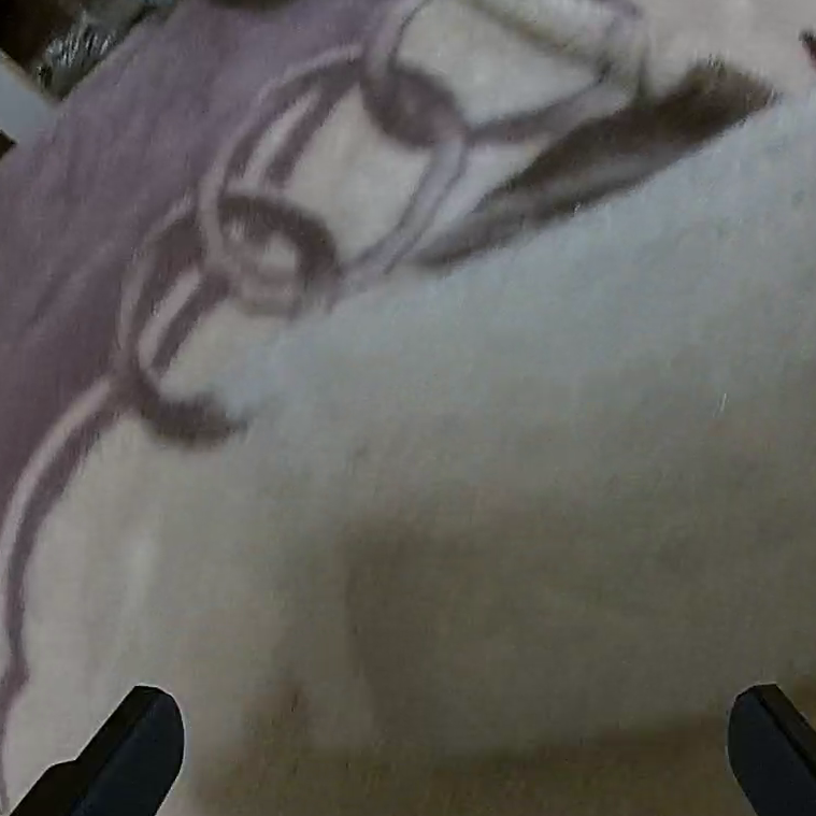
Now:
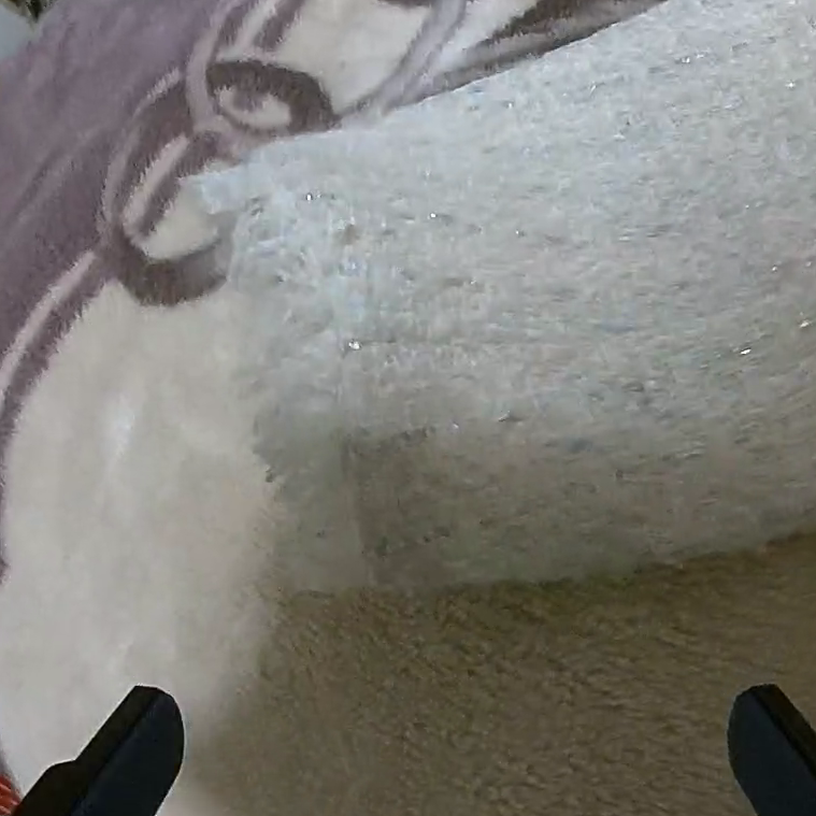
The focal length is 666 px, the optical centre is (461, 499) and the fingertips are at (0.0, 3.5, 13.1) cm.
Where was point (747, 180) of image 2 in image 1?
[720, 377]
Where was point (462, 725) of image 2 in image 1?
out of view
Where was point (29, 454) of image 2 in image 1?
[49, 572]
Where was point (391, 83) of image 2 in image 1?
[394, 238]
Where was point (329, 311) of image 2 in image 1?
[335, 480]
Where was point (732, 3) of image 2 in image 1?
[718, 181]
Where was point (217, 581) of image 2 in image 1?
[233, 714]
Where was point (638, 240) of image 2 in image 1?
[616, 435]
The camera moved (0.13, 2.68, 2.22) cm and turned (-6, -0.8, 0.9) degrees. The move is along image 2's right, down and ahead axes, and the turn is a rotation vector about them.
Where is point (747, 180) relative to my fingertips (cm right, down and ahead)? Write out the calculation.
Same point in image 1: (720, 377)
Lens distortion: too large to triangulate
Depth ~ 13.9 cm
Right of the camera ~ 7.1 cm
Down from the camera ~ -7.9 cm
From the fingertips = (right, down, depth) - fingertips = (7.1, -7.9, 13.9) - (0.0, 3.5, 13.1) = (7.1, -11.4, 0.8) cm
Is that point where the fingertips would close? no
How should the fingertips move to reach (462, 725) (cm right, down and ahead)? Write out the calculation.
Same point in image 1: out of view, so can't triangulate
Depth ~ 16.4 cm
Right of the camera ~ 0.0 cm
Down from the camera ~ 5.8 cm
From the fingertips = (right, down, depth) - fingertips = (0.0, 5.8, 16.4) - (0.0, 3.5, 13.1) = (0.0, 2.3, 3.3) cm
Is that point where the fingertips would close? no
